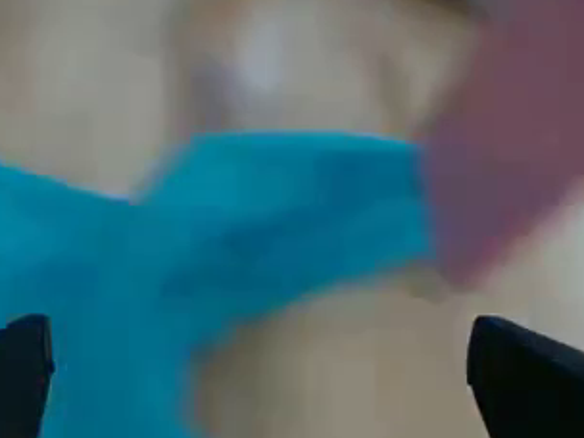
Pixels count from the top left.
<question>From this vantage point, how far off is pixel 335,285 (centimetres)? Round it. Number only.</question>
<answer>27</answer>
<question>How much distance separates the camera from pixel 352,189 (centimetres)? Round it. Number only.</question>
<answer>31</answer>
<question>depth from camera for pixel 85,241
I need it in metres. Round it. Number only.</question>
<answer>0.26</answer>
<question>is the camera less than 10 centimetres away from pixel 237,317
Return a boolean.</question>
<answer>false</answer>
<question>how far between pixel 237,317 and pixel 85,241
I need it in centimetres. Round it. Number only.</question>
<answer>8</answer>
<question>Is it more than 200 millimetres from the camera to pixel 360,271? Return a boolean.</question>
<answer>true</answer>
